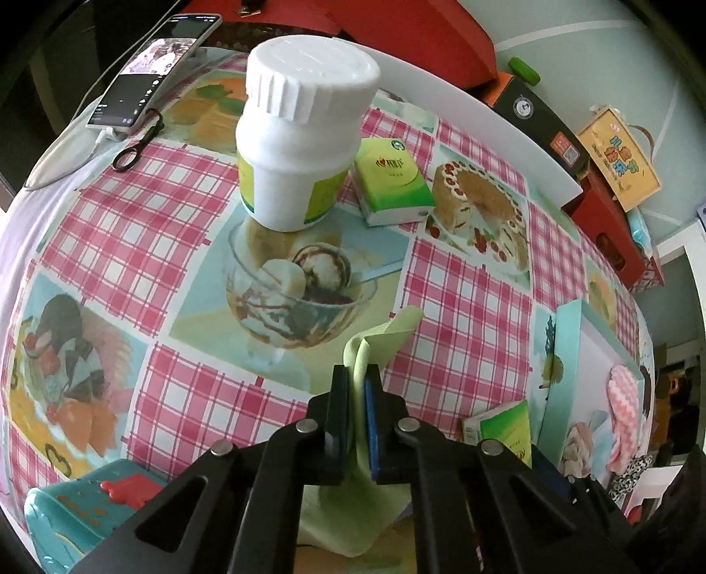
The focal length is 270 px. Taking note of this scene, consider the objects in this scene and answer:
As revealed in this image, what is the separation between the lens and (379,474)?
6.5 centimetres

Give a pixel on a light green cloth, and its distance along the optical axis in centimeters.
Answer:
(384, 338), 13.1 centimeters

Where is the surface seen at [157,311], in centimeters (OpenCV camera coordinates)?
(-10.6, 0.4, 12.0)

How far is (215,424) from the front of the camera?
114 millimetres

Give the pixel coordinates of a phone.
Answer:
[155,75]

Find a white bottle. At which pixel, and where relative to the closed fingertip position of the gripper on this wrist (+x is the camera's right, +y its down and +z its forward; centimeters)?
(300, 133), offset (-1.8, -9.7, -4.7)

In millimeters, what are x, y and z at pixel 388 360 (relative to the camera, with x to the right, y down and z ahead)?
(19, 30, 141)

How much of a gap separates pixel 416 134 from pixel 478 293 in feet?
0.514

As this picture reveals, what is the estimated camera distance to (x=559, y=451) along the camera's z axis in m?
0.133

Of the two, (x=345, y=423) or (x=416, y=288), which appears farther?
(x=416, y=288)

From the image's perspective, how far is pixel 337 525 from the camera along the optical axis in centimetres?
8.5

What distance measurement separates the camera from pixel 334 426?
7.8 centimetres

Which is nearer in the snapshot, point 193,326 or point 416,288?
point 193,326

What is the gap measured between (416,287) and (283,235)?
90 mm

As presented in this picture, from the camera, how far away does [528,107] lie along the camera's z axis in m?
0.217

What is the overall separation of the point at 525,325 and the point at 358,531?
0.193m

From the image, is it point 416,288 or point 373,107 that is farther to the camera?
point 373,107

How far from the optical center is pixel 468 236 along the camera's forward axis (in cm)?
19.6

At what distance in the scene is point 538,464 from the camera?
0.412 ft

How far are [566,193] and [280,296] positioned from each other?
42.4cm
